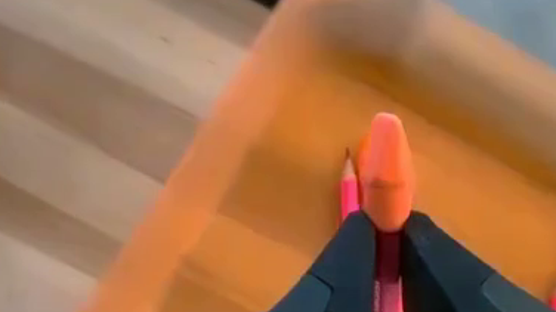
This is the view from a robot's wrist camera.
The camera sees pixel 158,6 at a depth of 233 millimetres.
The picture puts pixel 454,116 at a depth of 221 millimetres.
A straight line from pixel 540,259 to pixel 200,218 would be 158 millimetres long.
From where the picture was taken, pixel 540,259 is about 213 millimetres away.
